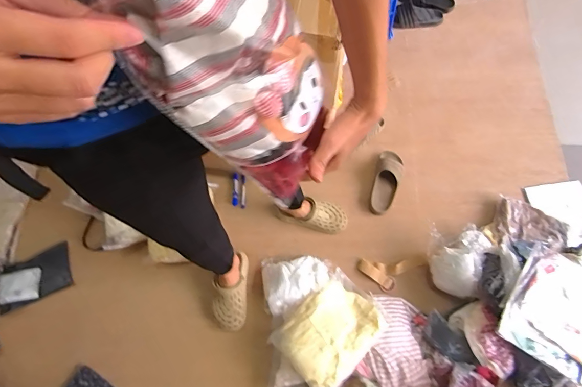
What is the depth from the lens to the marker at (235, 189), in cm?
130.6
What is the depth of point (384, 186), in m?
1.267
